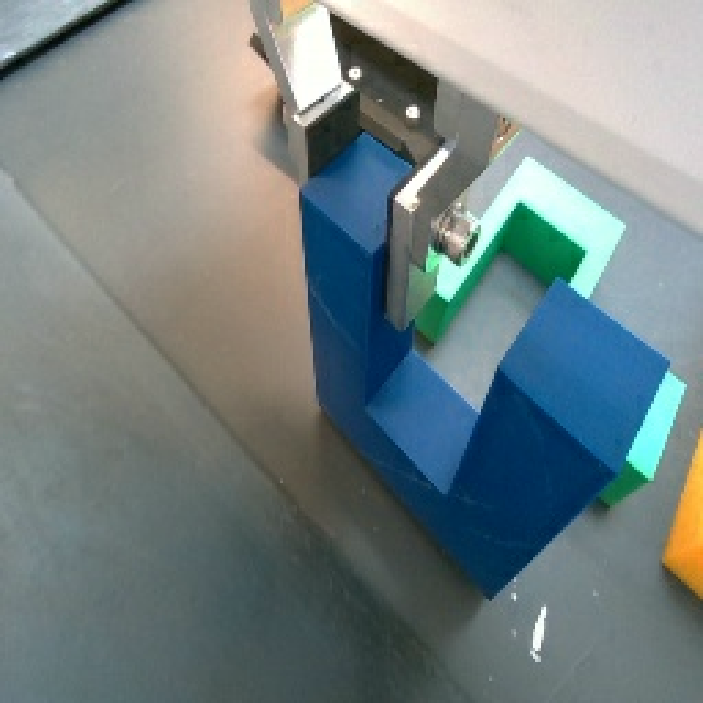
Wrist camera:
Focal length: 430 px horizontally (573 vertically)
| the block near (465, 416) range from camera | 0.17 meters |
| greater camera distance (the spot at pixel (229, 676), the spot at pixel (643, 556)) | The spot at pixel (643, 556) |
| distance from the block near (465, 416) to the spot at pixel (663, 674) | 0.11 meters |
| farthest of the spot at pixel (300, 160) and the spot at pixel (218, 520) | The spot at pixel (218, 520) |
